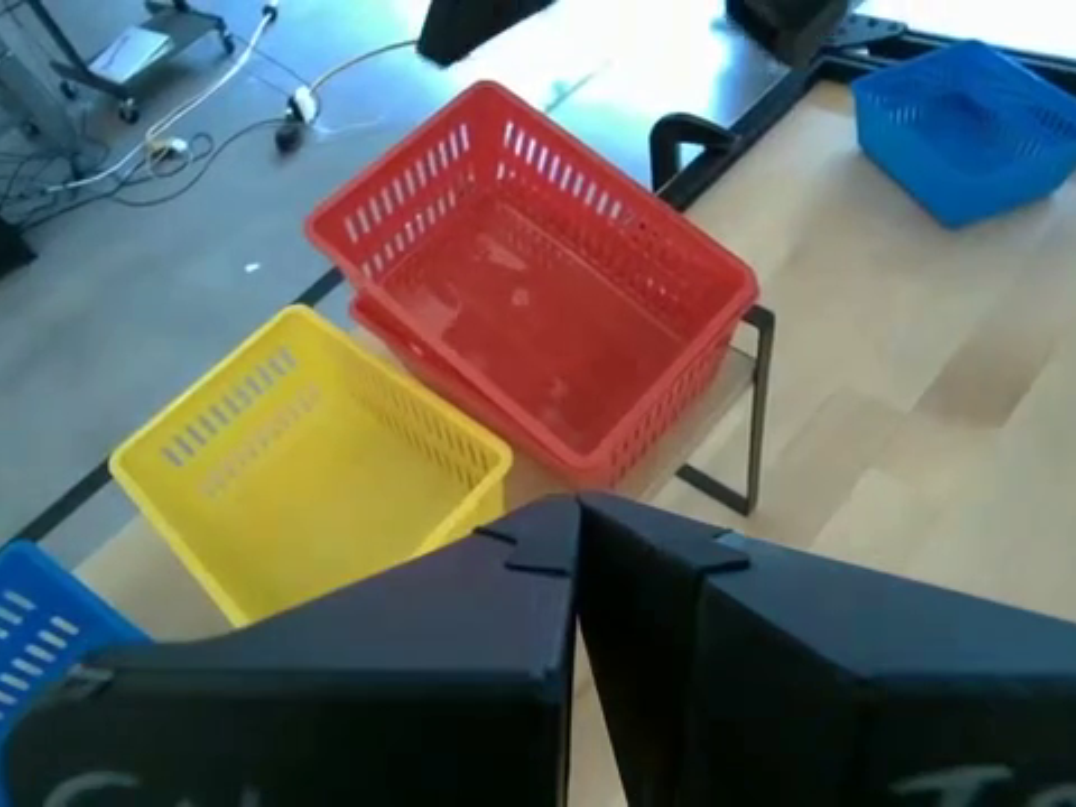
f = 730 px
Moving the yellow basket at (x=305, y=474) away from the photo's centre by pulling: which side is the puller on, left or right? Left.
Which way should the blue basket at (x=974, y=133) be pushed to move it toward the nearest side edge of the photo, right or left? Right.
